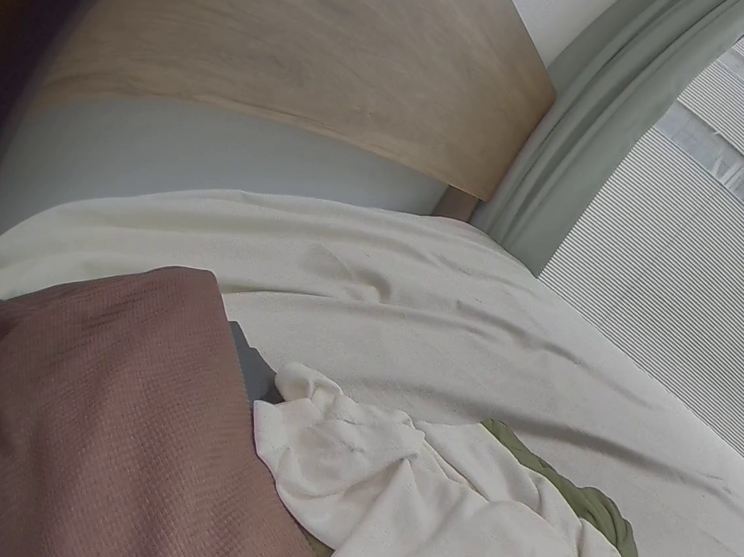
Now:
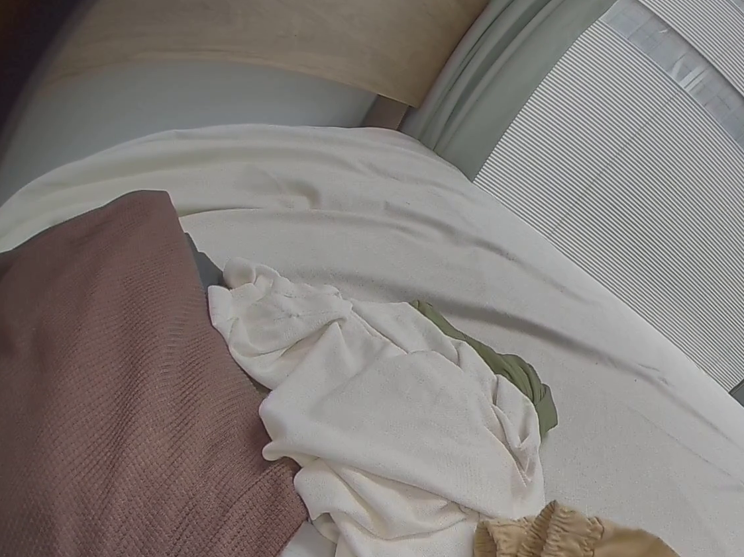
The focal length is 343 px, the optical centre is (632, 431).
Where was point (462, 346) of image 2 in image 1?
[543, 483]
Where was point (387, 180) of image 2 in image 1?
[457, 276]
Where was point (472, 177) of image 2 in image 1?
[537, 273]
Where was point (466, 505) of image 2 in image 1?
out of view
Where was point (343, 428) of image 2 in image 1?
out of view
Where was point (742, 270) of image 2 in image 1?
out of view
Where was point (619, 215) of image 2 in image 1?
[675, 315]
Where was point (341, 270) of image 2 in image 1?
[409, 379]
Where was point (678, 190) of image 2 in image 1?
[732, 290]
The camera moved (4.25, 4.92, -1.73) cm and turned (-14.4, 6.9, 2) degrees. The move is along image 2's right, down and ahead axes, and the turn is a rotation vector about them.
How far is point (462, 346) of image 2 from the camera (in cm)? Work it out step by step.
In image 1: (543, 483)
Lens distortion: too large to triangulate
Depth by eye ≈ 25.5 cm
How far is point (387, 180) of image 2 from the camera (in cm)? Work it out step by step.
In image 1: (457, 276)
Lens distortion: too large to triangulate
Depth by eye ≈ 40.7 cm
